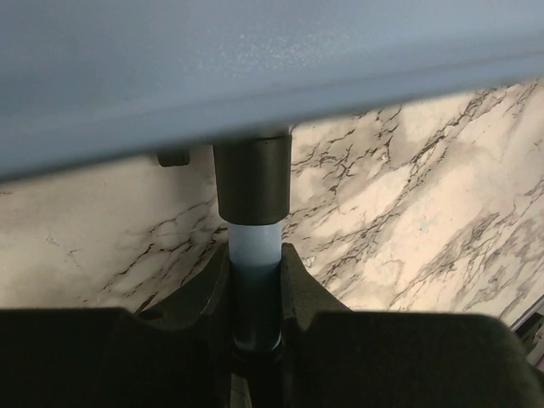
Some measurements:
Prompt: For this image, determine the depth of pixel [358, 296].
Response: Pixel [358, 296] sits 22.0 cm from the camera.

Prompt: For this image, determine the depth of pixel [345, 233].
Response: Pixel [345, 233] sits 19.1 cm from the camera.

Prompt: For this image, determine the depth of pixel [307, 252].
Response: Pixel [307, 252] sits 18.0 cm from the camera.

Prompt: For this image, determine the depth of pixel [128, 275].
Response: Pixel [128, 275] sits 13.2 cm from the camera.

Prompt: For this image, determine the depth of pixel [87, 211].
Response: Pixel [87, 211] sits 11.6 cm from the camera.

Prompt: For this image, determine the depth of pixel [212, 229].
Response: Pixel [212, 229] sits 14.5 cm from the camera.

